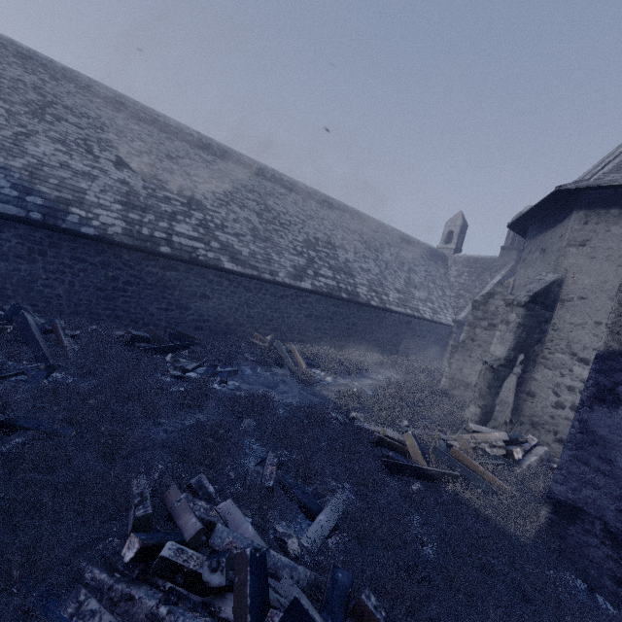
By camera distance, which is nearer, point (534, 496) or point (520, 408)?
point (534, 496)

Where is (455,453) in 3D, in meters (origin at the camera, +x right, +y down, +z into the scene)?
(2.87, 2.83, 6.18)

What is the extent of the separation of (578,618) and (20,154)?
14856 mm

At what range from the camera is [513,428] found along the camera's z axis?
28.8 feet

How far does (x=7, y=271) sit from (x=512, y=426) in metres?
14.3

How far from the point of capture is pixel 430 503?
4.77 m

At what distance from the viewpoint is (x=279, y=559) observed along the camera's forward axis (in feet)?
9.78

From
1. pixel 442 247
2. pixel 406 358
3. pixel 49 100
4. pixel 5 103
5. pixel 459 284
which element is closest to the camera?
pixel 5 103

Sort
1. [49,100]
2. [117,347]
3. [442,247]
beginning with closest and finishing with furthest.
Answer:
[117,347]
[49,100]
[442,247]

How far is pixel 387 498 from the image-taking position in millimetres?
4613

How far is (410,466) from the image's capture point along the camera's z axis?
545cm

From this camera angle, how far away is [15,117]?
9.66 metres

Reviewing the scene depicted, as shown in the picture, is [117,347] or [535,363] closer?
[117,347]

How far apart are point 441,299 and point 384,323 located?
7237mm

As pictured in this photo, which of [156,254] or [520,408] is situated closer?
[520,408]

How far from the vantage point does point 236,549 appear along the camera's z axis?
289cm

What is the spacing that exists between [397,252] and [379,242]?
65.7 inches

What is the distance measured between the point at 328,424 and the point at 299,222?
12284 millimetres

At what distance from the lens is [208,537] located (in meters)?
2.91

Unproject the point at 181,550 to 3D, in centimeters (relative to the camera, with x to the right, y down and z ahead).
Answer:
(-112, 206, 268)

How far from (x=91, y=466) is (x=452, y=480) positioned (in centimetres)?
534

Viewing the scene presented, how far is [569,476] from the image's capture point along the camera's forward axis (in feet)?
15.0

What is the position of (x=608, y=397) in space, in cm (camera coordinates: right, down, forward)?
(420, 123, 439)
